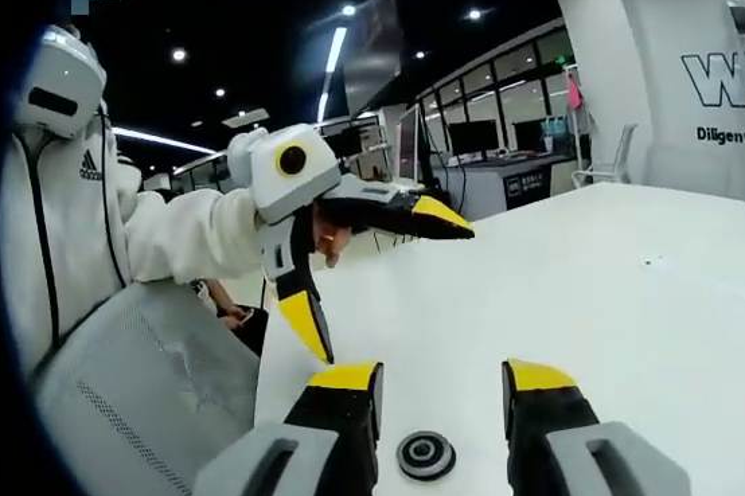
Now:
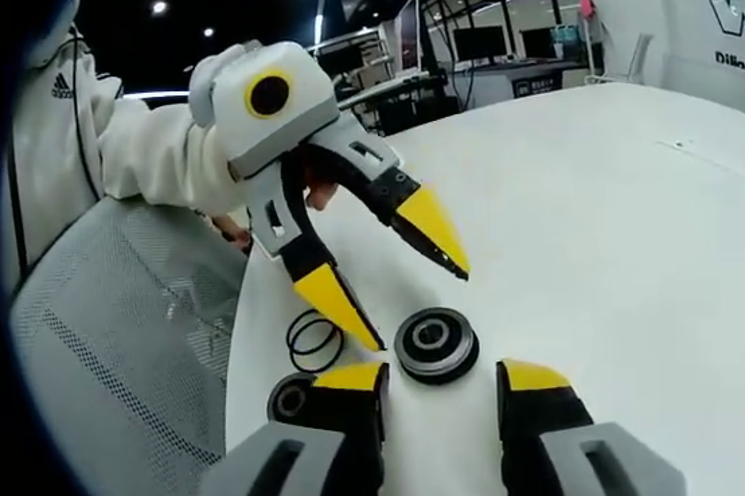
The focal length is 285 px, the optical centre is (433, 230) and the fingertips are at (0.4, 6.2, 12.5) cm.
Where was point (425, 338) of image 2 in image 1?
[418, 452]
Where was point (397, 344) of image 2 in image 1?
[398, 454]
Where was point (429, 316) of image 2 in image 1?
[421, 437]
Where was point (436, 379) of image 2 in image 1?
[424, 478]
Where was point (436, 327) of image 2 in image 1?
[426, 445]
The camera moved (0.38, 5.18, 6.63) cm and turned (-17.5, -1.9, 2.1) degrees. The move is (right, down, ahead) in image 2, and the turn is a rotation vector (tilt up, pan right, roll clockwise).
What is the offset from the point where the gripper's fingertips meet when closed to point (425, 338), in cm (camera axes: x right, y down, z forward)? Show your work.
Same point in image 1: (418, 452)
Lens distortion: too large to triangulate
Depth: about 13.9 cm
Right of the camera: about -0.4 cm
Down from the camera: about 5.5 cm
From the fingertips = (right, down, depth) - fingertips = (-0.4, 5.5, 13.9) - (0.4, 6.2, 12.5) = (-0.8, -0.7, 1.4) cm
Would closing now pinch that exact spot? maybe
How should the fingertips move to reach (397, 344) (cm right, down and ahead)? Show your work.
Same point in image 1: (398, 454)
Lens distortion: too large to triangulate
Depth: about 14.2 cm
Right of the camera: about -1.9 cm
Down from the camera: about 6.1 cm
From the fingertips = (right, down, depth) - fingertips = (-1.9, 6.1, 14.2) - (0.4, 6.2, 12.5) = (-2.3, -0.1, 1.7) cm
Would closing now pinch that exact spot? no
